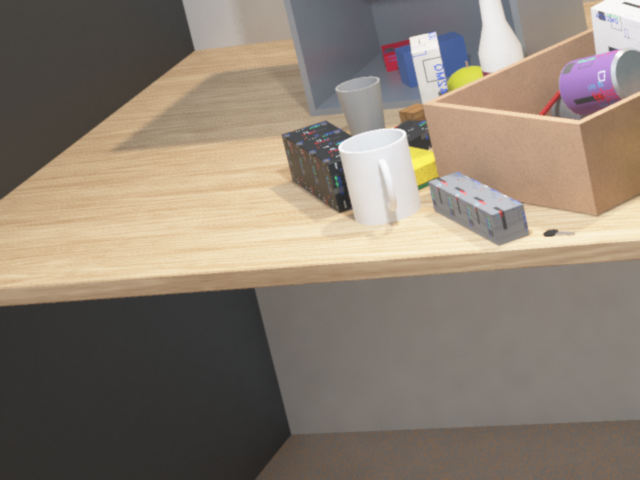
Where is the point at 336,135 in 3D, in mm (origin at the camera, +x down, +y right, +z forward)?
(-145, 23, 3099)

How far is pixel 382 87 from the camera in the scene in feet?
11.515

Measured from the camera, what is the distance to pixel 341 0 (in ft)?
11.770

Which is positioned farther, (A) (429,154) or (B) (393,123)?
(B) (393,123)

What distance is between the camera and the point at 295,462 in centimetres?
419.5

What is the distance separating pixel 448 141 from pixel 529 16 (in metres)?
0.446

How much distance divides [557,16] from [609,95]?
1.912 feet

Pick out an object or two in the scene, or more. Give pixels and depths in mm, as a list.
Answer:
- mug (380, 176): 2901 mm

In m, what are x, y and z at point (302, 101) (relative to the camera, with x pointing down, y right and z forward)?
(-0.222, -0.028, 3.579)

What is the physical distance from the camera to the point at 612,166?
2.770 m

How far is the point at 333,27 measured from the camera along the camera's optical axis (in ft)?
11.659

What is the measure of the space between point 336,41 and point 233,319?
758 millimetres

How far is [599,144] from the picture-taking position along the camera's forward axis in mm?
2752

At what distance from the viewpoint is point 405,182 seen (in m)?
2.918

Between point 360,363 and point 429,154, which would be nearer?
point 429,154

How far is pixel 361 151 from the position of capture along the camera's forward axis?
2976mm

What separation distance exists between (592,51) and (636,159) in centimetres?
36.7

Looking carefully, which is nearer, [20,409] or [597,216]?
[597,216]
